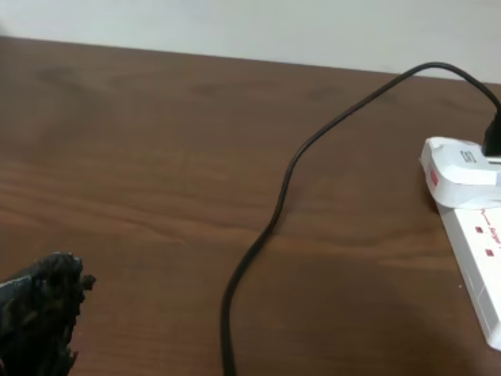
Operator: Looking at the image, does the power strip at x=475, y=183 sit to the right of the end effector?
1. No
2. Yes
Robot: 2
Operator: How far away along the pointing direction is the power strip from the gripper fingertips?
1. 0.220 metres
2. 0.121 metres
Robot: 1
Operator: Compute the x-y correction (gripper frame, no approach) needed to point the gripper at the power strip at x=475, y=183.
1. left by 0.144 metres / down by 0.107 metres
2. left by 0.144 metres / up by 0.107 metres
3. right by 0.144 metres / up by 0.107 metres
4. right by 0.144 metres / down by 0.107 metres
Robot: 4
